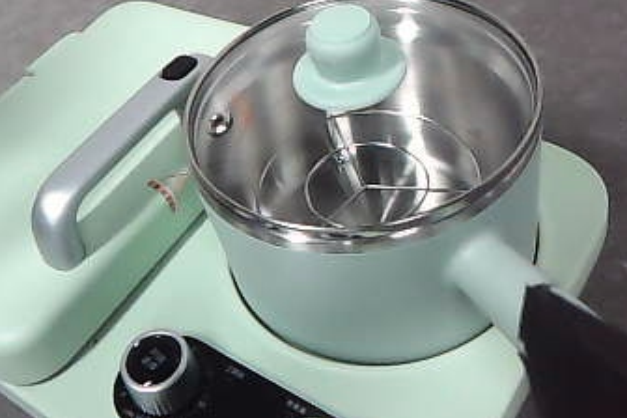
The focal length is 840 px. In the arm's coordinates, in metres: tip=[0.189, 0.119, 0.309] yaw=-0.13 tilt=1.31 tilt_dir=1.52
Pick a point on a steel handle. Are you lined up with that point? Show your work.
Steel handle: pixel (66, 187)
Where the gripper would land, going straight down: below the picture
Error right in the picture ≈ -0.117 m
Error up in the picture ≈ 0.223 m
Picture right, in the arm's axes = (cos(yaw), sin(yaw)) = (cos(-0.13), sin(-0.13)) = (0.992, -0.130)
Picture up, in the arm's axes = (-sin(yaw), cos(yaw)) = (0.130, 0.992)
Move = error right × picture right + error up × picture up = -0.117 × (0.992, -0.130) + 0.223 × (0.130, 0.992) = (-0.087, 0.236) m
Target = tip + move = (0.189, 0.119) + (-0.087, 0.236) = (0.102, 0.355) m
Distance to move = √((-0.087)² + 0.236²) = 0.252 m
Lined up (within 0.02 m)? 0.252 ≥ 0.02, so no
